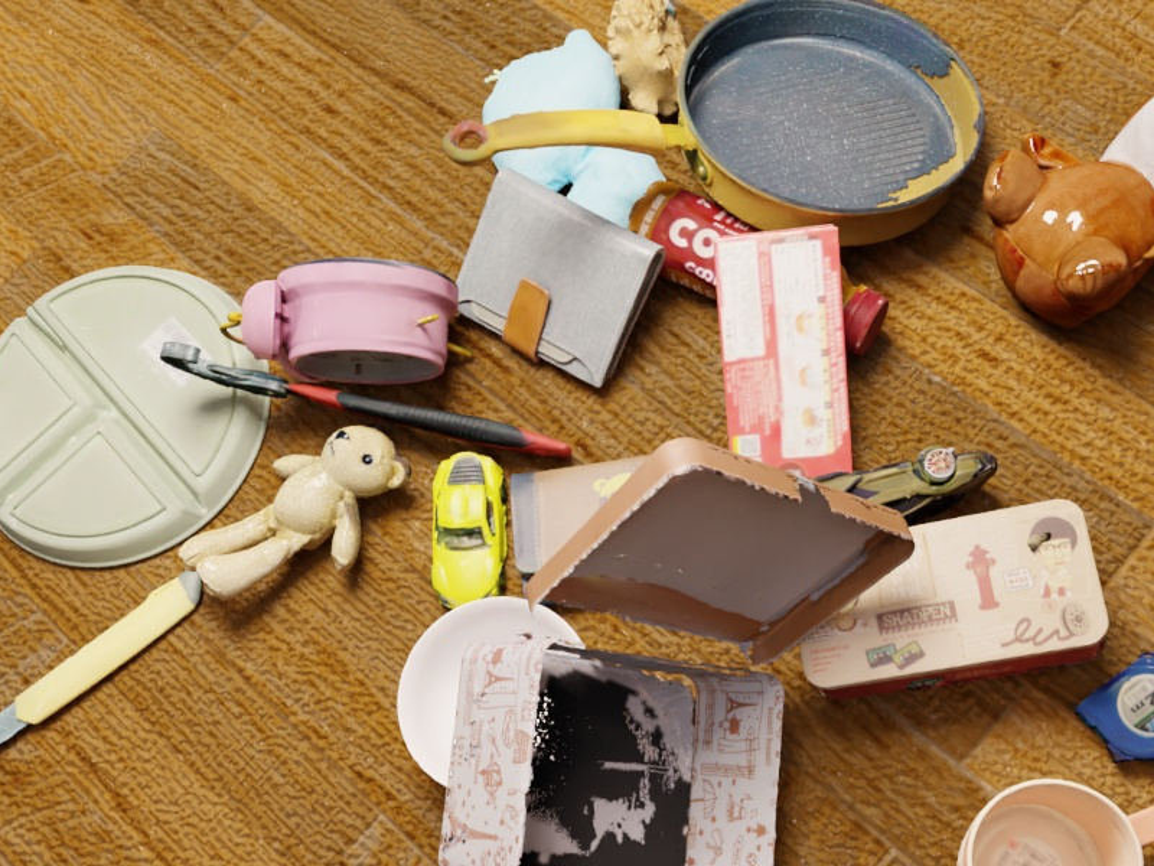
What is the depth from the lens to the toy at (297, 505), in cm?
86.1
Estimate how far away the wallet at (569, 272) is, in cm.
87.5
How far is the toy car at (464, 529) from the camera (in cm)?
85.4
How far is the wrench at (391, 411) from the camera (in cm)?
86.4
